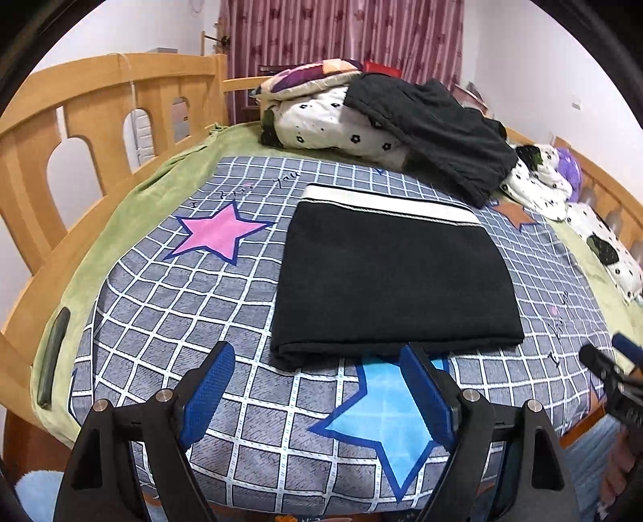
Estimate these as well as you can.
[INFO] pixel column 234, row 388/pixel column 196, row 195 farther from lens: Pixel column 196, row 195
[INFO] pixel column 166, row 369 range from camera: 20 cm
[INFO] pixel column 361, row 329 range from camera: 22 cm
